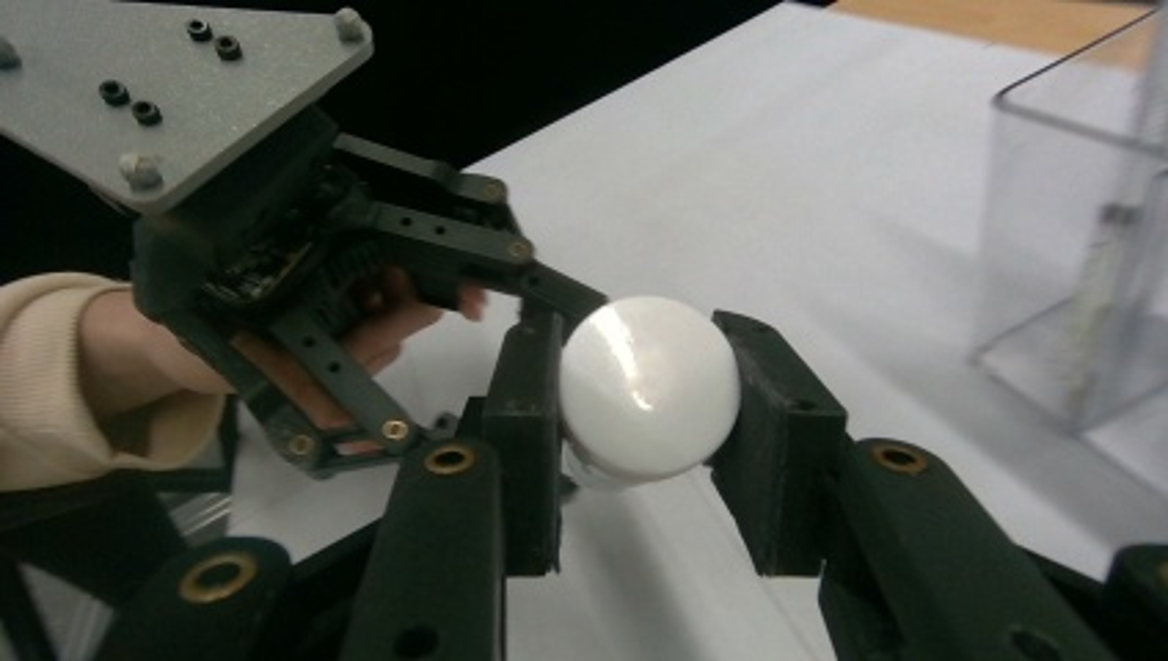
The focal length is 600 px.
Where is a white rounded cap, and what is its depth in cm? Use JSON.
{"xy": [645, 367], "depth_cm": 8.9}
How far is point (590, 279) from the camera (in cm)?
32.5
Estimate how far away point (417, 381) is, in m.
0.316
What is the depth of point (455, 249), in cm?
16.3
